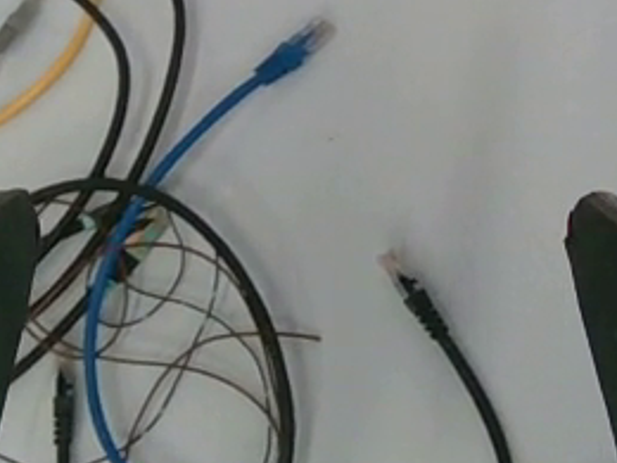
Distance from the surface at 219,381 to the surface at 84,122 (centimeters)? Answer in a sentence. From the surface at 84,122 to the surface at 219,381 it is 15.3 cm.
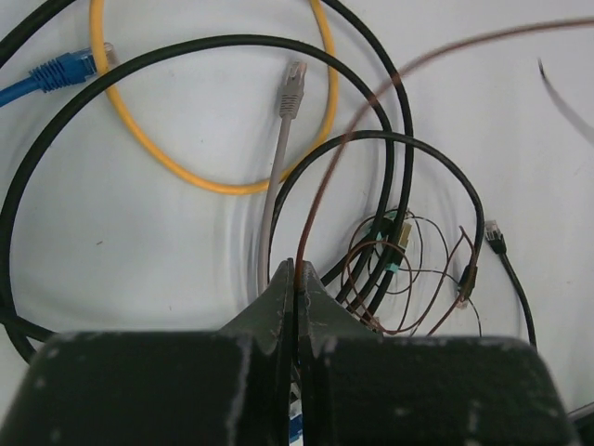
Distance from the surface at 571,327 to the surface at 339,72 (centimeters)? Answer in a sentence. From the surface at 339,72 to the surface at 571,327 it is 43.0 cm.
